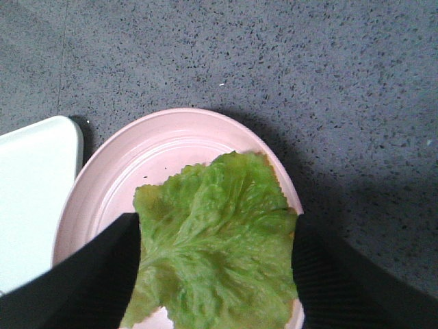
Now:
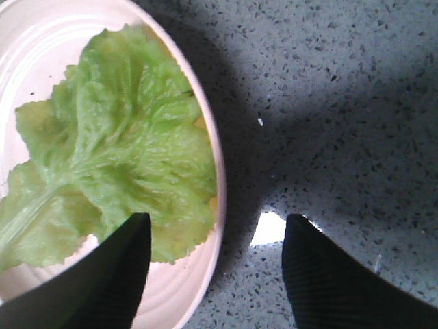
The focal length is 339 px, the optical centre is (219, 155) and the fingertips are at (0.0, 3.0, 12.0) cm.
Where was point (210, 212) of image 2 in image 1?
[285, 312]
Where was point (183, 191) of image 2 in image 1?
[266, 288]
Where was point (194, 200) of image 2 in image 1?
[273, 298]
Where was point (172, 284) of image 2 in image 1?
out of view
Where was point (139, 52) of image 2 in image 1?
[253, 171]
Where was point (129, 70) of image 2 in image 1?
[242, 182]
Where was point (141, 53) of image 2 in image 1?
[254, 173]
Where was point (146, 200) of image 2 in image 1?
[231, 288]
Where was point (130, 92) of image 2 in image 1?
[236, 198]
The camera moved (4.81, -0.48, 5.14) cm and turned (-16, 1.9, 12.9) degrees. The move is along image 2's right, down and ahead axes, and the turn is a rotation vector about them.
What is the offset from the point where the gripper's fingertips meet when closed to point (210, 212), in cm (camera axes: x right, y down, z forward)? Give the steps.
In image 1: (285, 312)
Lens distortion: small
Corrected for the turn = (285, 312) rotated by (16, -1.9, -12.9) degrees = (289, 192)
Parallax in x = 289 - 210 = 79 px
Pixels from centre = 289 - 219 = 70 px
Depth = (focal length × move right - pixels from centre × move ahead) / parallax = (339 × 4.81 - 70 × 5.14) / 79 = (1630.59 - 359.8) / 79 = 1270.79 / 79 = 16.1 cm
Right of the camera = (x - centre x) × depth / focal length = (210 - 219) × 16.1 / 339 = -0.4 cm
Down from the camera = (y - centre y) × depth / focal length = (212 - 155) × 16.1 / 339 = 2.7 cm
Offset = (right, down, depth) - fingertips = (-0.4, 2.7, 16.1) - (0.0, 3.0, 12.0) = (-0.4, -0.3, 4.1) cm
Between the fingers? no
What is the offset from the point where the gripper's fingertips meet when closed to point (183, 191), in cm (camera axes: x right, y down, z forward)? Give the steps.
In image 1: (266, 288)
Lens distortion: small
Corrected for the turn = (266, 288) rotated by (16, -1.9, -12.9) degrees = (268, 176)
Parallax in x = 268 - 183 = 85 px
Pixels from centre = 268 - 219 = 49 px
Depth = (focal length × move right - pixels from centre × move ahead) / parallax = (339 × 4.81 - 49 × 5.14) / 85 = (1630.59 - 251.86) / 85 = 1378.73 / 85 = 16.2 cm
Right of the camera = (x - centre x) × depth / focal length = (183 - 219) × 16.2 / 339 = -1.7 cm
Down from the camera = (y - centre y) × depth / focal length = (191 - 155) × 16.2 / 339 = 1.7 cm
Offset = (right, down, depth) - fingertips = (-1.7, 1.7, 16.2) - (0.0, 3.0, 12.0) = (-1.7, -1.3, 4.2) cm
Between the fingers? no
